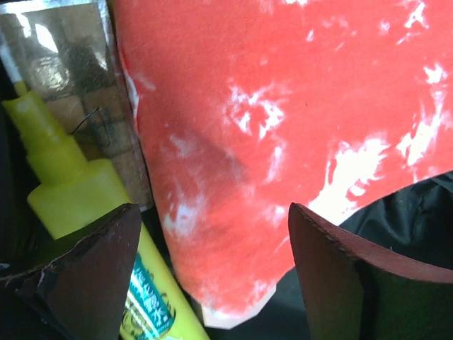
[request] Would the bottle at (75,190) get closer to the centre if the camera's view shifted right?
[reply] no
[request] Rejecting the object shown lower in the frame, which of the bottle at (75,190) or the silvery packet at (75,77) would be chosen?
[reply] the silvery packet
